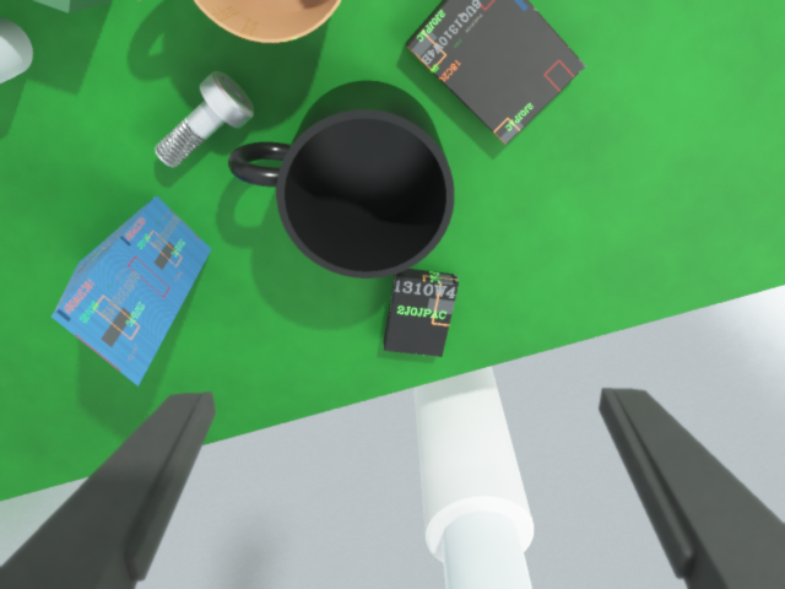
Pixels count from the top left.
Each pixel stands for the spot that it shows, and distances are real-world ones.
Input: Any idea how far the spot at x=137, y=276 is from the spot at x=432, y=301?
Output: 7.1 inches
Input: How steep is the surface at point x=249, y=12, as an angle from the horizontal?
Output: 83°
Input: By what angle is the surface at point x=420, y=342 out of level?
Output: 0°
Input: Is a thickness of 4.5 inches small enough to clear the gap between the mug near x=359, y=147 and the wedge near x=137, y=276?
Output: no
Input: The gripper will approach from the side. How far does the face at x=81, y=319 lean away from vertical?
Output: 0°
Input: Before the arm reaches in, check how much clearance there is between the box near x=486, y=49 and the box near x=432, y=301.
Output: 3.7 inches
